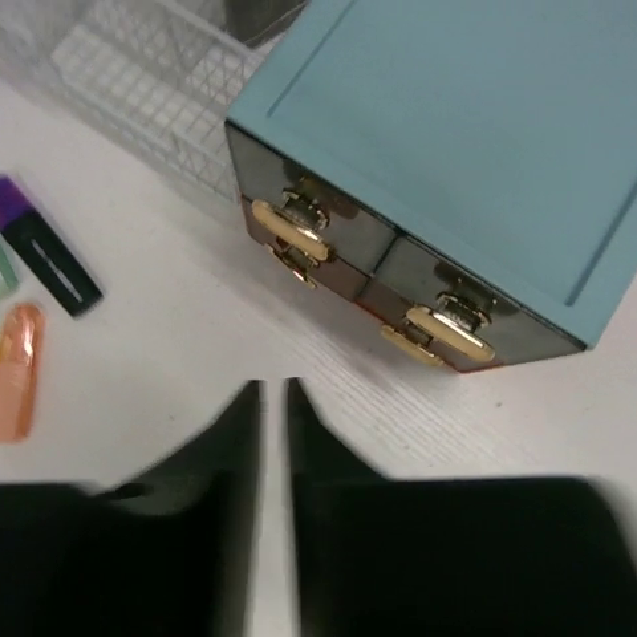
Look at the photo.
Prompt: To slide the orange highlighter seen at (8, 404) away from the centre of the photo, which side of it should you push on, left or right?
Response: right

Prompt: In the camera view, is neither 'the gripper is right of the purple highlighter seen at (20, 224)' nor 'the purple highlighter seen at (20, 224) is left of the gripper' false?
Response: yes

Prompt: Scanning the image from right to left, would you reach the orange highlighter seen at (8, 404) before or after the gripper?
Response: after

